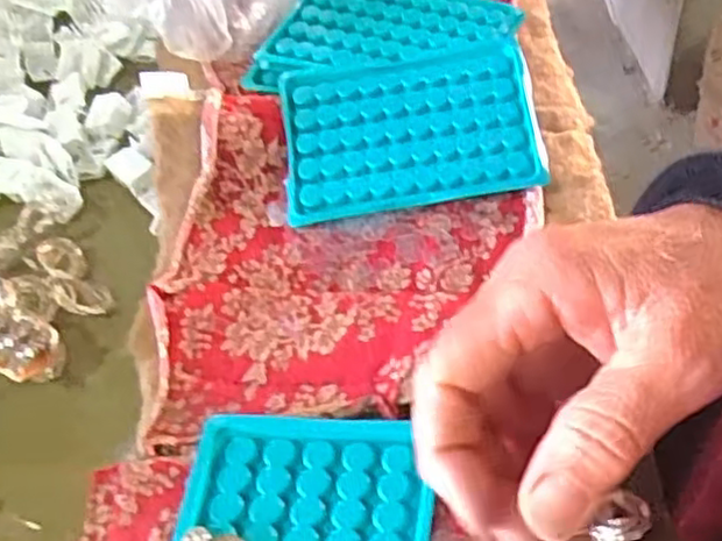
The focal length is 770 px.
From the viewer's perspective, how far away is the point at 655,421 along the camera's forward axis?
7.76 inches

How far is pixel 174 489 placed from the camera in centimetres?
31.2

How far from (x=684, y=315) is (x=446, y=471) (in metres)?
0.080

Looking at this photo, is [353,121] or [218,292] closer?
[218,292]

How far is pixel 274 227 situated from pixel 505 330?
0.647ft

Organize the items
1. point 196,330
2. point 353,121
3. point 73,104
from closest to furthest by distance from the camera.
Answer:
point 196,330
point 353,121
point 73,104

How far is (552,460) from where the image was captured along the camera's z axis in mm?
203

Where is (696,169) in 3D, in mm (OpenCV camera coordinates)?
(112, -33, 241)

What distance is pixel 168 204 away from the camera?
1.337ft

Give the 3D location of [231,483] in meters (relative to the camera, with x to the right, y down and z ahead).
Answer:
(-0.048, 0.083, 0.309)

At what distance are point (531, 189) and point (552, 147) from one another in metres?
0.039

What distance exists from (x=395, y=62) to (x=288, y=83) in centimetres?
5.9

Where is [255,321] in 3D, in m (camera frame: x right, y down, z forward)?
(-0.044, 0.024, 0.359)

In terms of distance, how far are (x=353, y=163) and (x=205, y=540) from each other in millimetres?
195

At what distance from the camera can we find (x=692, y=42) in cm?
125.4

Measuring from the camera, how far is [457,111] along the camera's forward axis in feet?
1.319

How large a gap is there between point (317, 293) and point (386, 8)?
0.635 feet

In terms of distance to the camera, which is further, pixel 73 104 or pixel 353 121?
pixel 73 104

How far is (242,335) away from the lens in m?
0.355

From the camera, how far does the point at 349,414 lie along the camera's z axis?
0.324m

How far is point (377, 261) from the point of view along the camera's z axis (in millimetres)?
371

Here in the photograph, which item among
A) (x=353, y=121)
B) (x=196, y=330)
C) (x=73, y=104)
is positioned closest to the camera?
(x=196, y=330)
